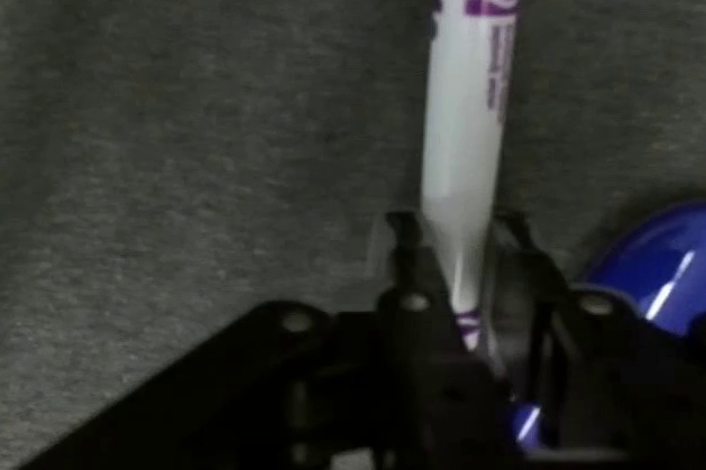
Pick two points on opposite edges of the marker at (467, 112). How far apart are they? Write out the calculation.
Actual size ≈ 1.5 cm
Opposite edges: (425, 109), (505, 115)
Apparent size = √((505 - 425)² + (115 - 109)²) = 80 px
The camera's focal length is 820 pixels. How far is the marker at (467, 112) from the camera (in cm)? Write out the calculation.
Depth = focal length × actual size / apparent size = 820 × 1.5 / 80 = 15.4 cm
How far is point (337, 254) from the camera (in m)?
0.190
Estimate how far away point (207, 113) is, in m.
0.179
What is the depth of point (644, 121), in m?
0.178
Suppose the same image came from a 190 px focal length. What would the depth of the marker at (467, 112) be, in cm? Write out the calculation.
Depth = focal length × actual size / apparent size = 190 × 1.5 / 80 = 3.6 cm
